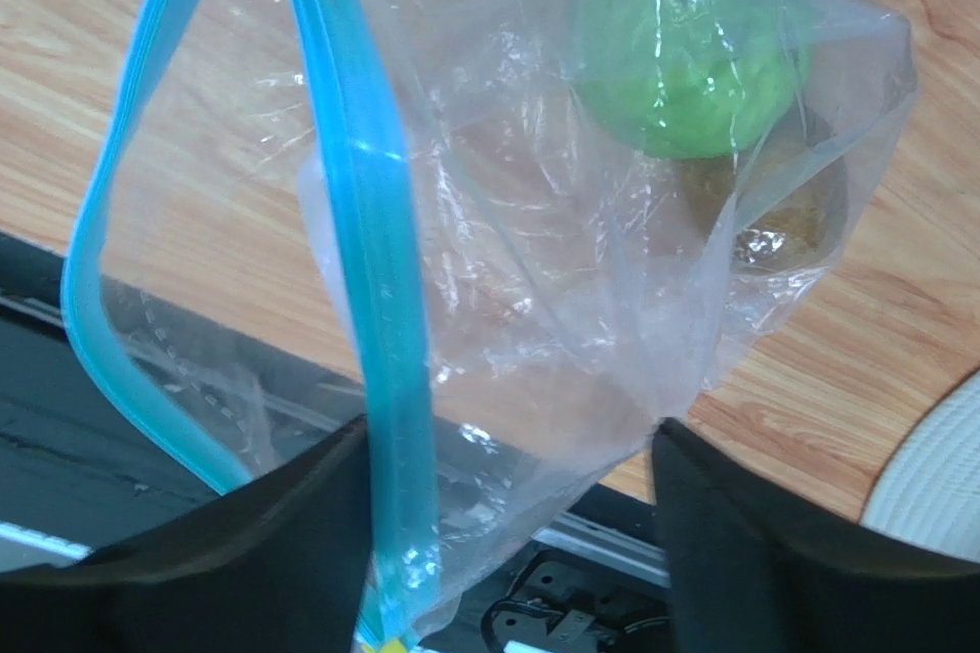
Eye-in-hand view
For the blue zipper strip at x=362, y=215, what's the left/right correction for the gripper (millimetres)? 25 mm left
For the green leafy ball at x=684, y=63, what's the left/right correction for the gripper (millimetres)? 61 mm right
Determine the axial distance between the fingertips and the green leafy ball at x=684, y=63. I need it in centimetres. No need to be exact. around 15 cm
